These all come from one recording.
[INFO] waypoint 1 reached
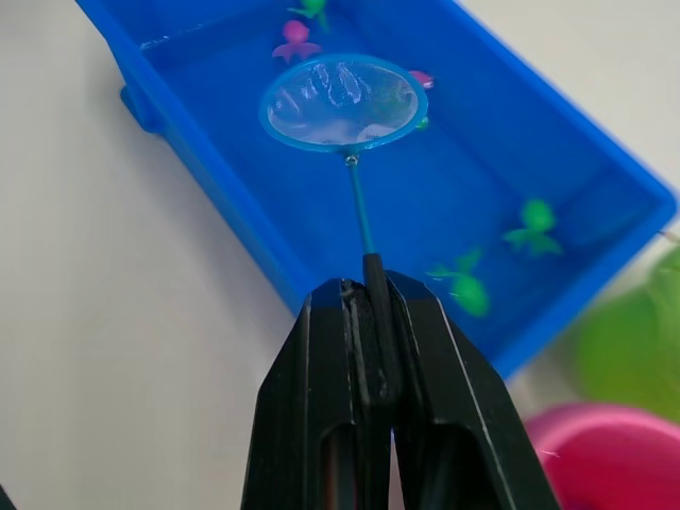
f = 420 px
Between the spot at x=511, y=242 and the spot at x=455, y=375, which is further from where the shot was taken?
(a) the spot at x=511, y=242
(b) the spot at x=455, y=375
a

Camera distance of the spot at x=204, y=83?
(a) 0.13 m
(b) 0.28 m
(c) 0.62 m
b

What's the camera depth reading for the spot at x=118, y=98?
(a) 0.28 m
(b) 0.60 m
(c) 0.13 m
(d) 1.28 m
a

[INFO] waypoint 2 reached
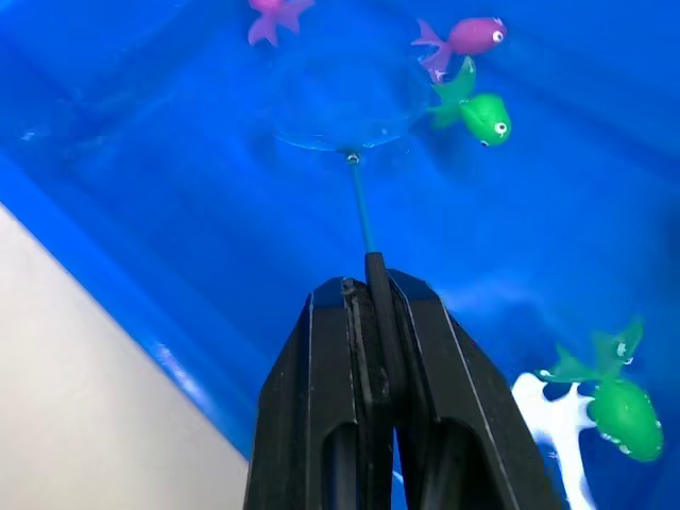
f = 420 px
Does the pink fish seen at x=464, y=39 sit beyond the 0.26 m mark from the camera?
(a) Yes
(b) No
b

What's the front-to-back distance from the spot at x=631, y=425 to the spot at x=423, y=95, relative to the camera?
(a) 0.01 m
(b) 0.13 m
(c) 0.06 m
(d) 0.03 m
c

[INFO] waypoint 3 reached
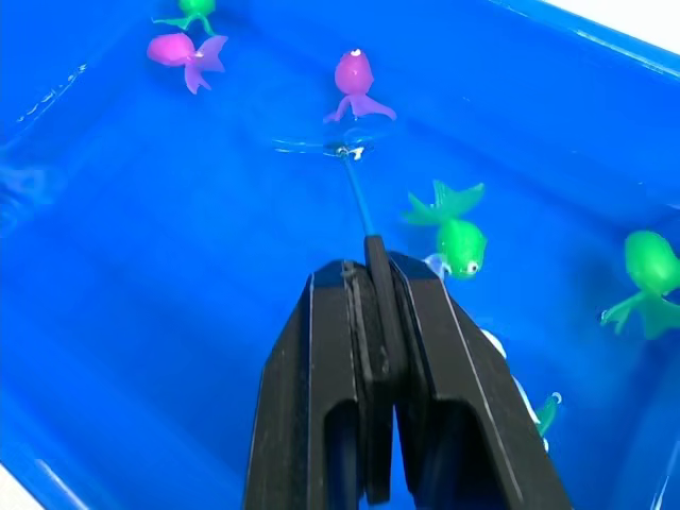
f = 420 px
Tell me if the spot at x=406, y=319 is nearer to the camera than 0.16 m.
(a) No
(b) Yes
b

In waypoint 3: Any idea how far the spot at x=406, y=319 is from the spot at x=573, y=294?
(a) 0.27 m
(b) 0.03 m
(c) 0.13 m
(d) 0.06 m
c

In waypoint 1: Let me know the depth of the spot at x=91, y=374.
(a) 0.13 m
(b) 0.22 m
b

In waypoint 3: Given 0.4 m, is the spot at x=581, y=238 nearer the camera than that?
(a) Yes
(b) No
a

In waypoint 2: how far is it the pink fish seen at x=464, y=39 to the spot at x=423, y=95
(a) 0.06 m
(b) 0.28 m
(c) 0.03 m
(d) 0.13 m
c

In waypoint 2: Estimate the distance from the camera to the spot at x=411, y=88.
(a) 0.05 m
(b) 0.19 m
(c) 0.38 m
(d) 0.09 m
b

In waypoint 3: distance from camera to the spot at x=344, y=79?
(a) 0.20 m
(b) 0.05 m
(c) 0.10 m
a

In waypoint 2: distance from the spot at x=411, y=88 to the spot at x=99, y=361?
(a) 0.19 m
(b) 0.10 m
a

